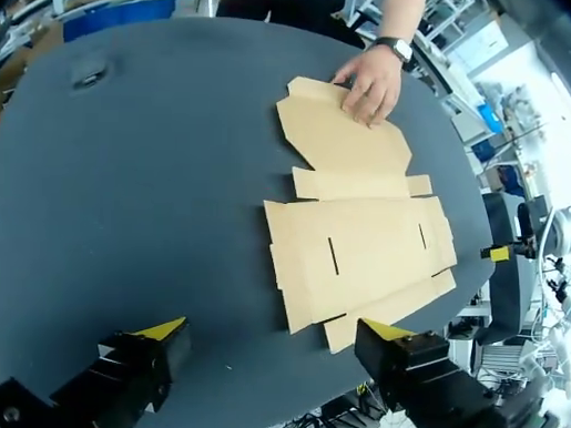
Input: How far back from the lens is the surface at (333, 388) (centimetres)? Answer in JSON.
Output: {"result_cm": 21.7}
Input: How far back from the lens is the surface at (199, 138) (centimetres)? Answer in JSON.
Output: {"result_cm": 25.3}
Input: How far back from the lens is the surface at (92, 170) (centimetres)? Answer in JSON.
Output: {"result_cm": 19.3}
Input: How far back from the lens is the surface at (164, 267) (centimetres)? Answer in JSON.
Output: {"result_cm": 19.7}
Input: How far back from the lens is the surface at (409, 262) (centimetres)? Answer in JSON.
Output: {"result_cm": 32.0}
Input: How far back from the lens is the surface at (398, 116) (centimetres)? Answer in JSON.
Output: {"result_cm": 44.7}
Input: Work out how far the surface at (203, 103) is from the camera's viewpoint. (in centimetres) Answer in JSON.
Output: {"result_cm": 27.2}
